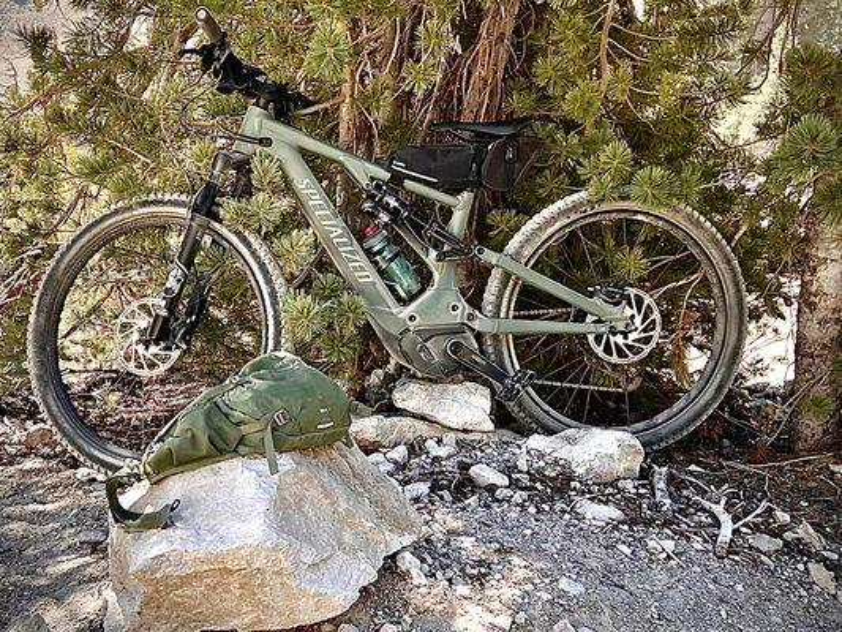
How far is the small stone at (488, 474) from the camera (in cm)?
291.2
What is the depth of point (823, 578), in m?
2.66
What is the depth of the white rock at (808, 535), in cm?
285.9
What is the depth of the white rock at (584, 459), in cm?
305.3
